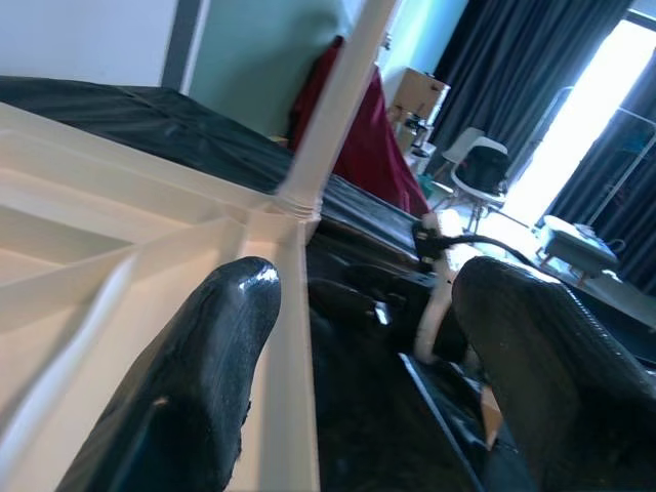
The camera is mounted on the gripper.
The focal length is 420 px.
the depth at point (425, 374) in cm? Return JSON. -> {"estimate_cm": 32.4}
the depth at point (340, 247) in cm? Return JSON. -> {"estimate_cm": 49.1}
the depth at point (473, 419) in cm? Return JSON. -> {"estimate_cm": 30.5}
the depth at point (396, 470) in cm? Return JSON. -> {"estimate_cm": 23.5}
the depth at point (576, 320) in cm? Return JSON. -> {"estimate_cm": 6.8}
the depth at point (385, 367) in cm? Return JSON. -> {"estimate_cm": 31.5}
Point (429, 367) — depth in cm? Return JSON. -> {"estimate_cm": 33.3}
